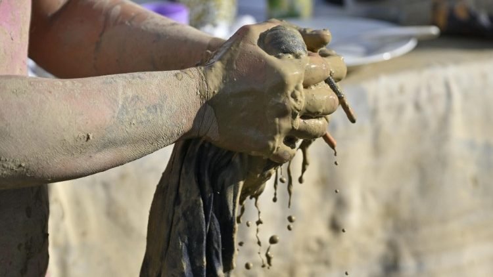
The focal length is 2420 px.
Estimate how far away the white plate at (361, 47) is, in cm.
351.7
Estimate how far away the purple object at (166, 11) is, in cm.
332.9
